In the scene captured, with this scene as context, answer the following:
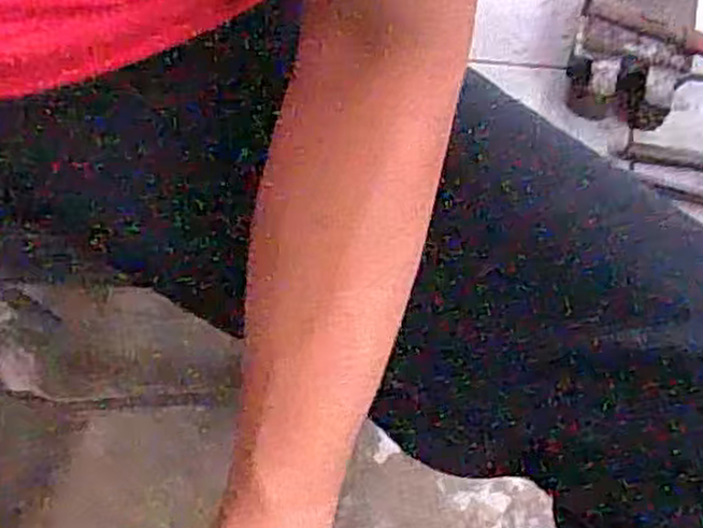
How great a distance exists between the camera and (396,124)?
0.31 m

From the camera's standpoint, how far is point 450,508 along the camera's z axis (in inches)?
26.90

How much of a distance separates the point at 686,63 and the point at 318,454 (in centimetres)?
66.7

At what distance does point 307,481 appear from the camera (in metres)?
0.33

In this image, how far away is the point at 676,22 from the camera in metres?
0.83

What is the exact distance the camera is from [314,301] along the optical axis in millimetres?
327

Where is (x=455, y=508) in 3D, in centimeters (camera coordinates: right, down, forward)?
(9.0, 20.8, 68.3)

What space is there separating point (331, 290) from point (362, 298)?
1.3 centimetres

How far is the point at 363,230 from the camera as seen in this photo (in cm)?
32.0

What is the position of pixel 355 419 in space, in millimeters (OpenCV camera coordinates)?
(2, 66, 340)

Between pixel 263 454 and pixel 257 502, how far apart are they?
20 millimetres

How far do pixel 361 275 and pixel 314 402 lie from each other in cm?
5.5

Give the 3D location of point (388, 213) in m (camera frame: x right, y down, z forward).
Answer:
(0.016, -0.020, 0.322)

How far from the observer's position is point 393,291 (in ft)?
1.10

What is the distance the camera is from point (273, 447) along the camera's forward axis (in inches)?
12.89

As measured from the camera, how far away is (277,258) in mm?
339
